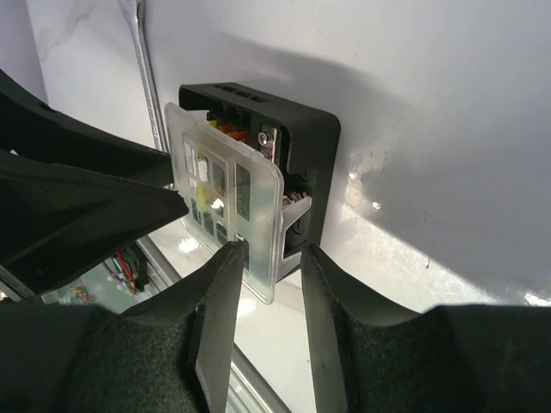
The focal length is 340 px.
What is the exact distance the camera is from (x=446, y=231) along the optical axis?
0.135 meters

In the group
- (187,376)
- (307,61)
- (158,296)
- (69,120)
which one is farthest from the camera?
(69,120)

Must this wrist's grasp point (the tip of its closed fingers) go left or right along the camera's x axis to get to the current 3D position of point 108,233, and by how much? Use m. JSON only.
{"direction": "left", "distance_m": 0.075}

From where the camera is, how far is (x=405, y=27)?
122mm

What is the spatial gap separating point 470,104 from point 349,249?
8.8cm

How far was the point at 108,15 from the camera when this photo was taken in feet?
1.002

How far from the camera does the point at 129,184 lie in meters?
0.155

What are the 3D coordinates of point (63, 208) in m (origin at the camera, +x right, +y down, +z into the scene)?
(-0.094, 0.000, 0.147)

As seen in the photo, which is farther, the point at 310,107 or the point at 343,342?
the point at 310,107

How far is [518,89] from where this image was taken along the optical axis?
0.340 ft

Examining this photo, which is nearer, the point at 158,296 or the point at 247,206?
the point at 158,296

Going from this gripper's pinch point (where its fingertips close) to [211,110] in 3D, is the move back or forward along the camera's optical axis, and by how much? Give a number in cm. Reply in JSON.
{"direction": "forward", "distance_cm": 3.6}

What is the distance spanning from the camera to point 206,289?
0.292 feet

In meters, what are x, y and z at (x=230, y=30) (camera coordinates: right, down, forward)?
(-0.027, -0.101, 0.190)

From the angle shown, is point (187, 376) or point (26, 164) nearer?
point (187, 376)

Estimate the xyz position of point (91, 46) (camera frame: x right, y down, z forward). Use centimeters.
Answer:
(-20.2, -17.5, 36.2)

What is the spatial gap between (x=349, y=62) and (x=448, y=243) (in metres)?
0.086

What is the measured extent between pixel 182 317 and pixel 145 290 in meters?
0.453

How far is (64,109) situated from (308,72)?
21.30 inches

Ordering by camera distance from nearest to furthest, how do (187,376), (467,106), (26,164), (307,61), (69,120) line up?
(187,376), (467,106), (26,164), (307,61), (69,120)

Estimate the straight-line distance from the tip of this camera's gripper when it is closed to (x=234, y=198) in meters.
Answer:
0.030

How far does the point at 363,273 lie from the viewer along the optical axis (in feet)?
0.568

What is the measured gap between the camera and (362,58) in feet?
0.451

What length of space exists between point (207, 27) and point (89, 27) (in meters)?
0.223

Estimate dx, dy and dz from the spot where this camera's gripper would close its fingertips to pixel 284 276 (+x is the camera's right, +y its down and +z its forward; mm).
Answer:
(9, 17, 26)

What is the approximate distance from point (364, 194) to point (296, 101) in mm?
58

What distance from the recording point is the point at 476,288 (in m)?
0.133
